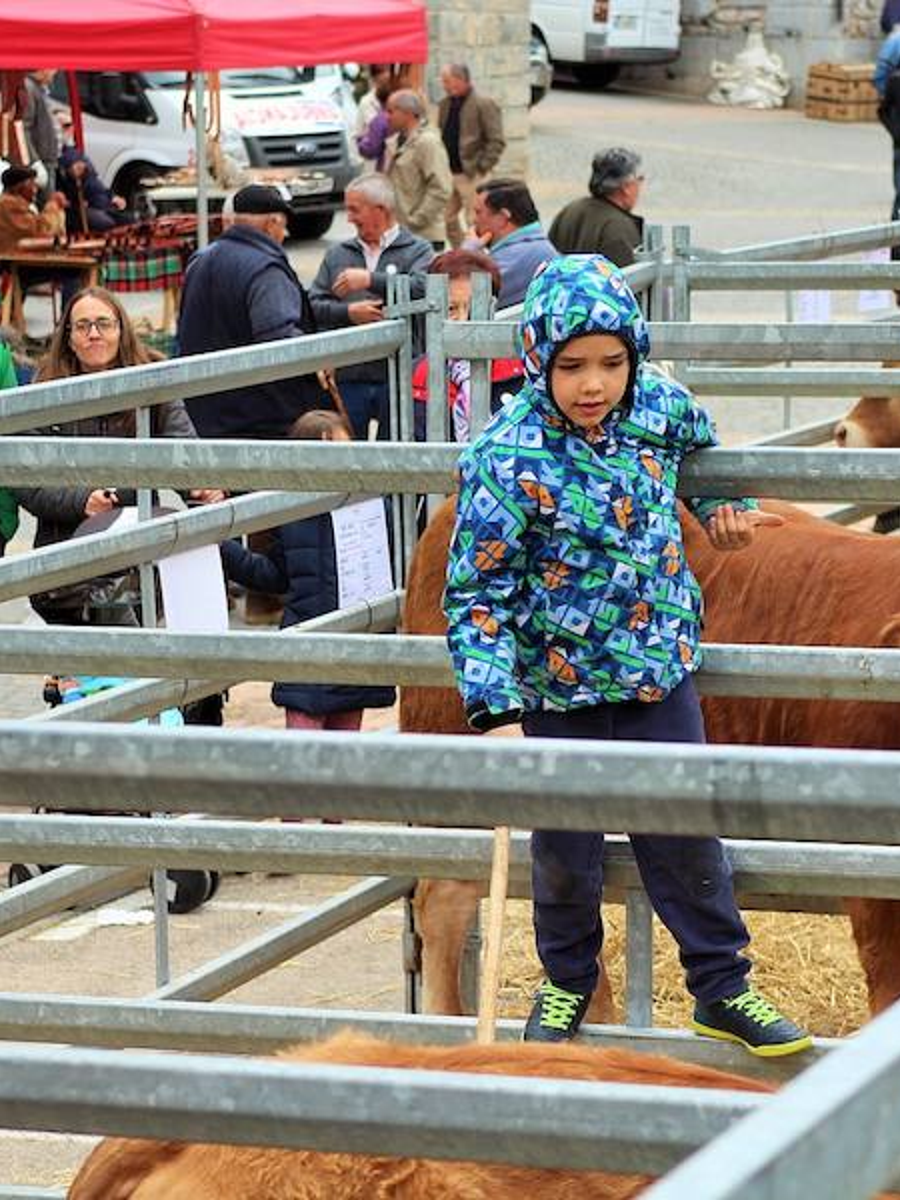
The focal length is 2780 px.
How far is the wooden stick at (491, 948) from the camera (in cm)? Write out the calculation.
Edges: (501, 827), (483, 1042)
Real span ≈ 31.4 cm
Span in the image = √((501 - 483)² + (1042 - 827)²) = 216 px
Depth = focal length · real span / span in the image = 2780 · 31.4 / 216 = 404.1 cm
